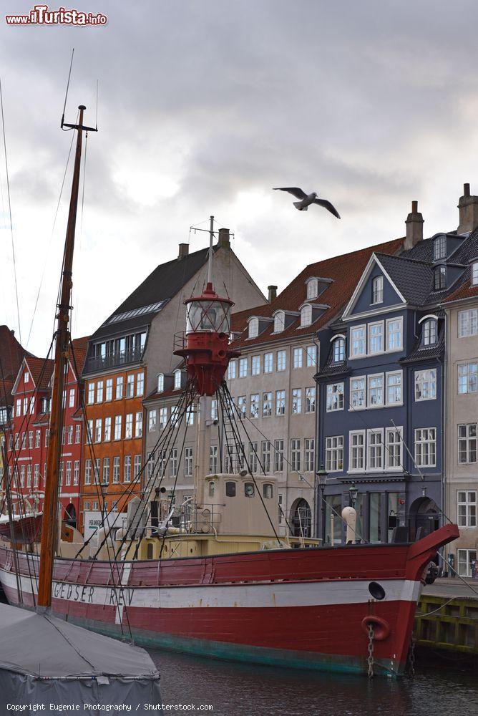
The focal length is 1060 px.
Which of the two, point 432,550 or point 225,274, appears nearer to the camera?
point 432,550

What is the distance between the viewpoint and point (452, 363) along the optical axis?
47.0m

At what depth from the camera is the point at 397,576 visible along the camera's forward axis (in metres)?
27.1

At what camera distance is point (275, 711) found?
2305cm

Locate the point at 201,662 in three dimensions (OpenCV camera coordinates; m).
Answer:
(-1.08, 8.72, 30.27)

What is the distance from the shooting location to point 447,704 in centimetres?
2406

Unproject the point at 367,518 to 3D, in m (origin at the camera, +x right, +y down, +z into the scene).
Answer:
(6.12, 7.62, 50.41)

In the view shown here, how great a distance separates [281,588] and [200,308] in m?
12.6

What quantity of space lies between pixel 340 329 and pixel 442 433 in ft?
32.4

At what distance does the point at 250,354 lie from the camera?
61.7m

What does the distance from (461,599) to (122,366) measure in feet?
154

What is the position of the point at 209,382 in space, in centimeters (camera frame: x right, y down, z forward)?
(-105, 87, 3725)

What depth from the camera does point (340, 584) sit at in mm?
27766

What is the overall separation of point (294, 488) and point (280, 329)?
951cm

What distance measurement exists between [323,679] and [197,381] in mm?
13249

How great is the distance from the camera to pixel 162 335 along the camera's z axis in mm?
72625

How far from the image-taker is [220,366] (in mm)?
37688

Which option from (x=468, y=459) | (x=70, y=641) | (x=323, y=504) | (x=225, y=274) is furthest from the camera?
(x=225, y=274)

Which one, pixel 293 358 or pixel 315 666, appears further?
pixel 293 358

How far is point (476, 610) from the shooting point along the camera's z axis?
30.5 metres

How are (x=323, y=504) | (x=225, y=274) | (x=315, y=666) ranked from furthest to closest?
(x=225, y=274)
(x=323, y=504)
(x=315, y=666)

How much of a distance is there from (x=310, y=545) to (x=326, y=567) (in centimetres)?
846

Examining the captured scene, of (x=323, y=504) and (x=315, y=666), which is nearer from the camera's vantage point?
(x=315, y=666)
